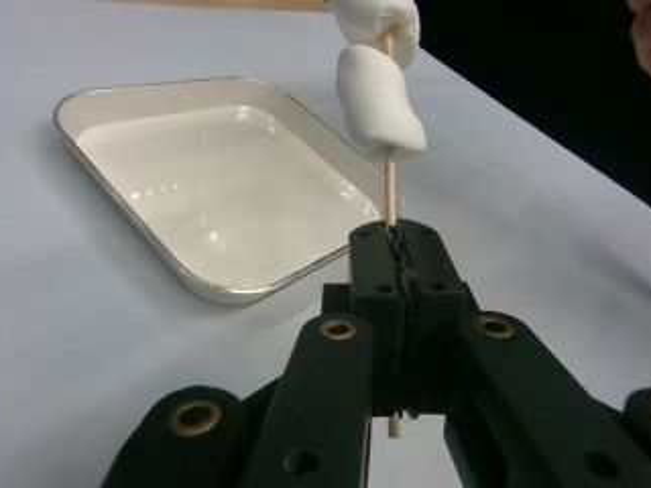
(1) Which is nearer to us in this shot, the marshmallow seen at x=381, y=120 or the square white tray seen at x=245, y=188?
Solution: the marshmallow
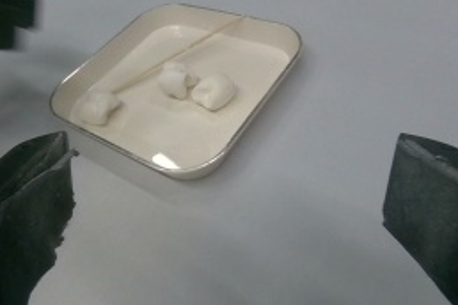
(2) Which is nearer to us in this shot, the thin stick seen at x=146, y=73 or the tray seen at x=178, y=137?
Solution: the tray
